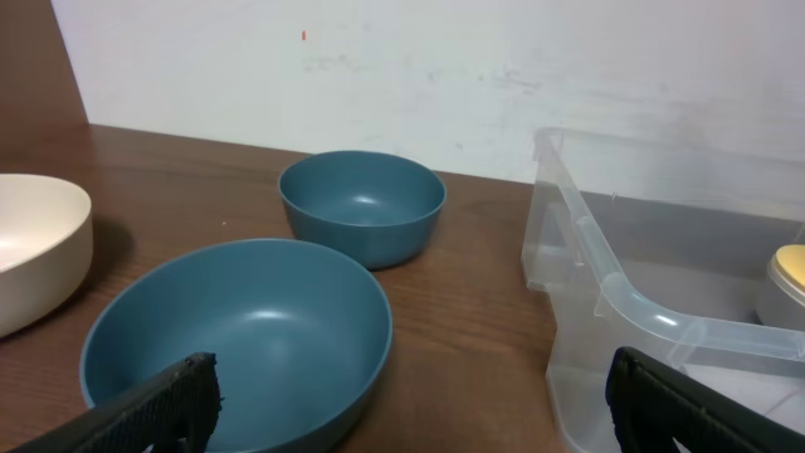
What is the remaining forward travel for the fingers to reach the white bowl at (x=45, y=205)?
approximately 248 mm
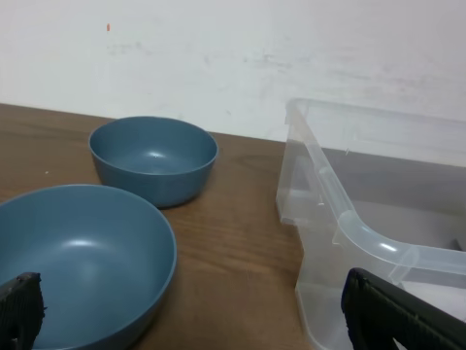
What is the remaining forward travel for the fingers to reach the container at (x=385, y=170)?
approximately 310 mm
